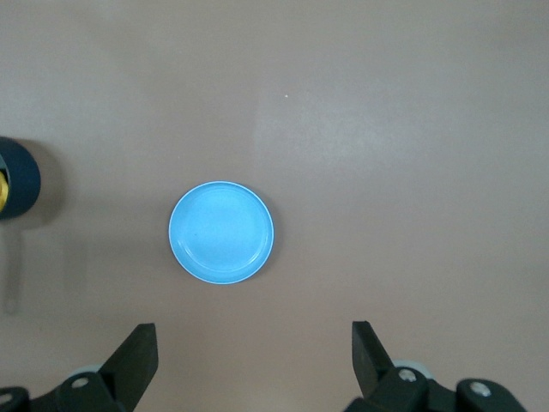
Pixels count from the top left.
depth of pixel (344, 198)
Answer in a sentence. The distance between the lens and pixel (344, 198) is 63.6 centimeters.
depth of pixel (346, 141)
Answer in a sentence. The distance between the lens and pixel (346, 141) is 62.2 centimeters.
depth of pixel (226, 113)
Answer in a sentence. The distance between the lens and pixel (226, 113) is 61.8 centimeters.
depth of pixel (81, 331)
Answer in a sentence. The distance between the lens and pixel (81, 331) is 67.6 centimeters.
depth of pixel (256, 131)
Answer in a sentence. The distance between the lens and pixel (256, 131) is 62.2 centimeters.
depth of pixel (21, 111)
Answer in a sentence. The distance between the lens and pixel (21, 111) is 62.0 centimeters.
